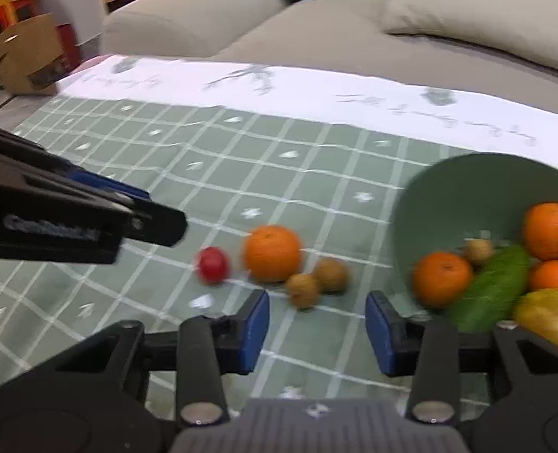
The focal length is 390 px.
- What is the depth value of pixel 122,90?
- About 0.598 m.
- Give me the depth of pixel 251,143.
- About 0.449 m.
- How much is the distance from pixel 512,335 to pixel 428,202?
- About 0.215 m.
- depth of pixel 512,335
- About 0.079 m.
